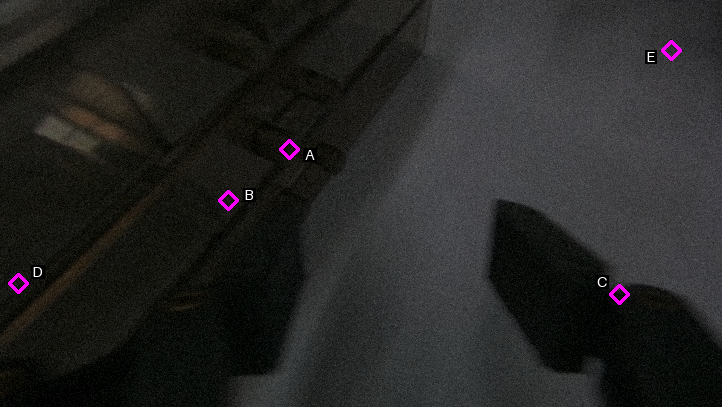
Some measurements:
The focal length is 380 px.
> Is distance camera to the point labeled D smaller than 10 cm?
Yes.
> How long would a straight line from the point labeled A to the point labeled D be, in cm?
Approximately 6.4 cm.
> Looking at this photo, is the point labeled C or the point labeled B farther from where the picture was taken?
The point labeled B.
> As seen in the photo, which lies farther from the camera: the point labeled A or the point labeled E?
The point labeled E.
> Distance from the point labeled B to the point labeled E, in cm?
Approximately 26.3 cm.
